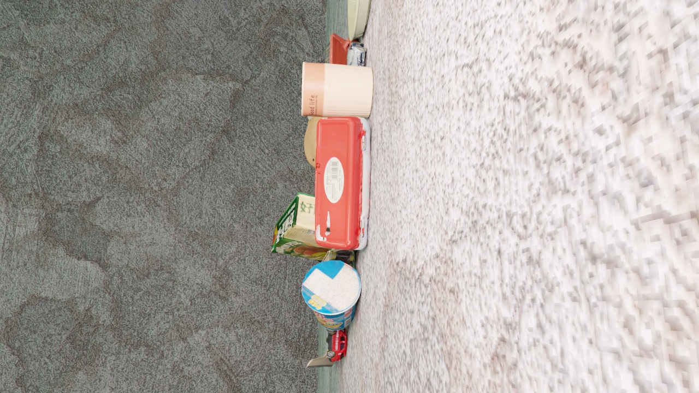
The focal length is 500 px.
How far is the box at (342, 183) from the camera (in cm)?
76.4
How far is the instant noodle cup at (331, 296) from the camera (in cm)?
86.3
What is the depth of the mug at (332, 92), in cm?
79.2
